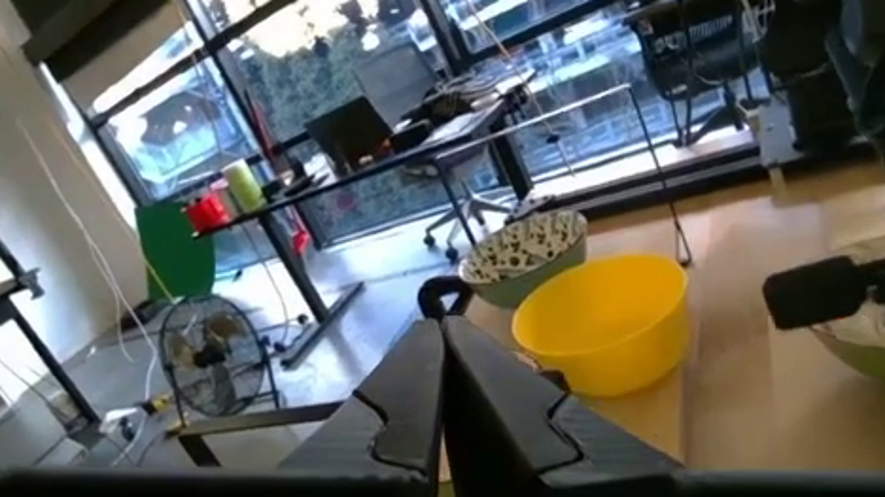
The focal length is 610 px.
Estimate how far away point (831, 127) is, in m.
0.605
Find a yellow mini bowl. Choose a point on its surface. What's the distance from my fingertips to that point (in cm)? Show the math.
Where the fingertips would meet: pixel (444, 344), depth ≈ 11.0 cm
Yellow mini bowl: pixel (615, 318), depth ≈ 44.4 cm
Forward = object depth - fingertip depth = 44.4 - 11.0 = 33.4 cm
Right of the fingertips ≈ 15.6 cm
Down from the fingertips ≈ 4.0 cm
Straight-line distance = √(forward² + right² + down²) = √(33.4² + 15.6² + 4.0²) = 37.1 cm
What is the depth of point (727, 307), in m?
0.491
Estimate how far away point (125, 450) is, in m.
2.842
